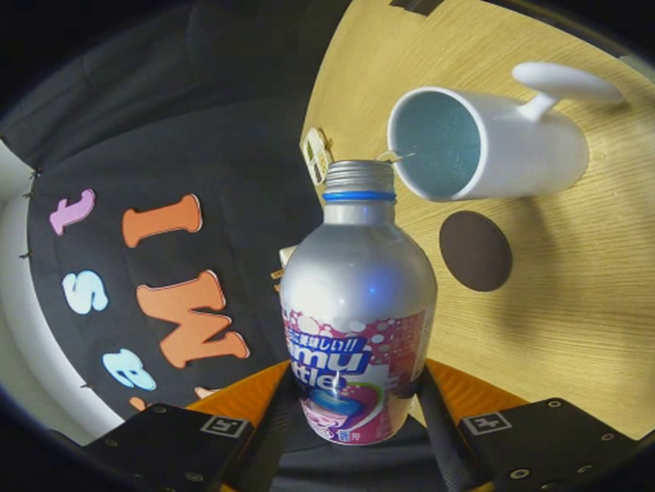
ok so the bottle and the dark brown round coaster, which one is further away from the camera in this shot
Tell me briefly.
Answer: It's the dark brown round coaster.
Does the bottle measure less than 10 centimetres from side to side? (yes/no)
Answer: Yes
Let me know the depth of the white cup. Tell me briefly.
Answer: Around 8.2 centimetres.
